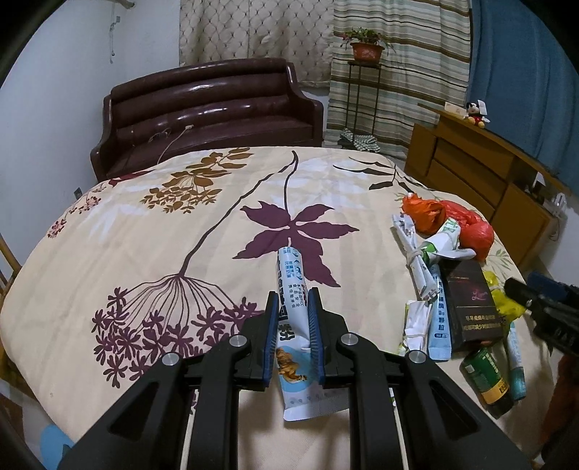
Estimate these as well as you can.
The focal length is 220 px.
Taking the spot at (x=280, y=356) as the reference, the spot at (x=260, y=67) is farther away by 154 cm.
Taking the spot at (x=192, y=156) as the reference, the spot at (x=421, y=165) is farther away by 107 cm.
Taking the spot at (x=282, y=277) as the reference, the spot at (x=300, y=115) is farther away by 164 cm.
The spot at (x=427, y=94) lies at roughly 145 cm from the camera.
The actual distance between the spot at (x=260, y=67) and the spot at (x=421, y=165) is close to 175 cm.
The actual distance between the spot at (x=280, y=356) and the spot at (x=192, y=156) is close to 51 cm.
